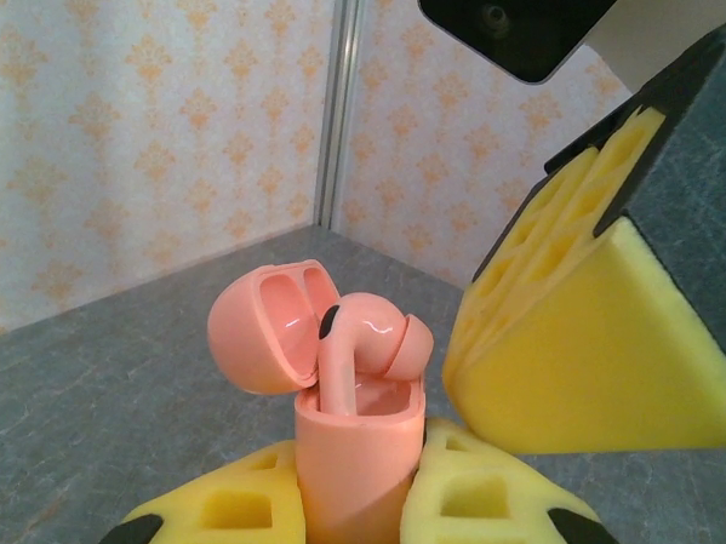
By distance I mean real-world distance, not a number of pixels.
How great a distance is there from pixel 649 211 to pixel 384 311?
0.04 m

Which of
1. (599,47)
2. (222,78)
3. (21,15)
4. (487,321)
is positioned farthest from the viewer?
(222,78)

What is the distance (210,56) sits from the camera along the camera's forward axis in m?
0.62

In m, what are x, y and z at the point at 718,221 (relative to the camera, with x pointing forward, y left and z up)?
(0.066, -0.049, 0.007)

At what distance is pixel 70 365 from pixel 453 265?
58.3 centimetres

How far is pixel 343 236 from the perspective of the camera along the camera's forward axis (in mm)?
942

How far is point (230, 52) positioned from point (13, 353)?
0.46 m

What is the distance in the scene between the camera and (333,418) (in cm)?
7.0

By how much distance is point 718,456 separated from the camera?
522 mm

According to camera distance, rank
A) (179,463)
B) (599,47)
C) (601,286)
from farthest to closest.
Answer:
(179,463) → (599,47) → (601,286)

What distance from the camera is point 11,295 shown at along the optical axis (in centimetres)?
52.6

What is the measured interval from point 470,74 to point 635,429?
724mm

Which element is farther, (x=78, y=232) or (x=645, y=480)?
(x=78, y=232)

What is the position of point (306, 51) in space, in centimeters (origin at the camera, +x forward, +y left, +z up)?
(75.8, 9.1, 35.1)

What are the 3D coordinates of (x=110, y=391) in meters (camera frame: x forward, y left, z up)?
(0.469, 0.254, -0.121)

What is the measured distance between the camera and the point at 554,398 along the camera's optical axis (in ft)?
0.24

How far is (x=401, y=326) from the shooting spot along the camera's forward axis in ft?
0.29

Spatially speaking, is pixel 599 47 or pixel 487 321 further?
pixel 599 47

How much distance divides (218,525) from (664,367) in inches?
2.62

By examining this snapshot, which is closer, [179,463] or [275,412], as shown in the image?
[179,463]

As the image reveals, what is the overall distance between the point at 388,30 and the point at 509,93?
8.91 inches

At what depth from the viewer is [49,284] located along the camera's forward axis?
55.7 cm

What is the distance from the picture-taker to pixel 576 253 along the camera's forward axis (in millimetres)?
71
